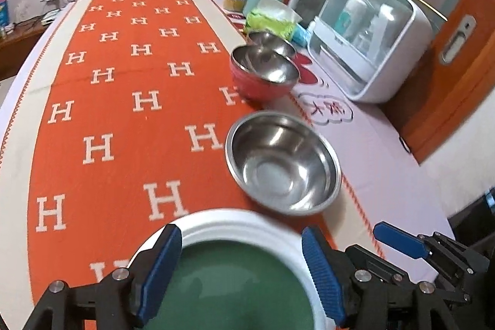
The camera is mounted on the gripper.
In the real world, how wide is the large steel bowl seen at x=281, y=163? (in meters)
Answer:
I'd estimate 0.147 meters.
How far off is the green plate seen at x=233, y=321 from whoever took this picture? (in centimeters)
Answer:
It's 18.4 centimeters away.
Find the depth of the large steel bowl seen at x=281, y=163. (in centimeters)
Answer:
32.7 centimeters from the camera.
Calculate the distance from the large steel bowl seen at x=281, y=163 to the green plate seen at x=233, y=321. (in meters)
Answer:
~0.217 meters
